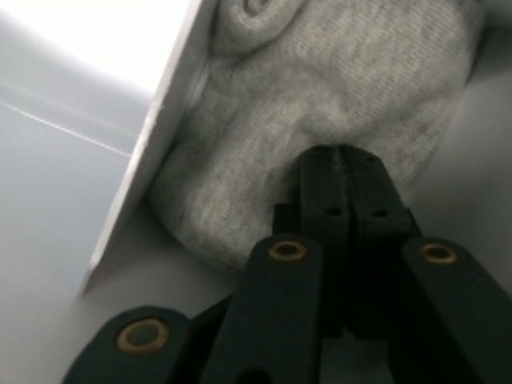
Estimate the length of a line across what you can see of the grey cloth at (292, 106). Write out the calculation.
Real size ≈ 5.3 cm
Endpoints: (209, 76), (427, 156)
Size in the image = sqrt((427 - 209)^2 + (156 - 76)^2) = 232 px
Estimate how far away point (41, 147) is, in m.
0.111
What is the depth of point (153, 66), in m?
0.118
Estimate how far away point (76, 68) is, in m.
0.117
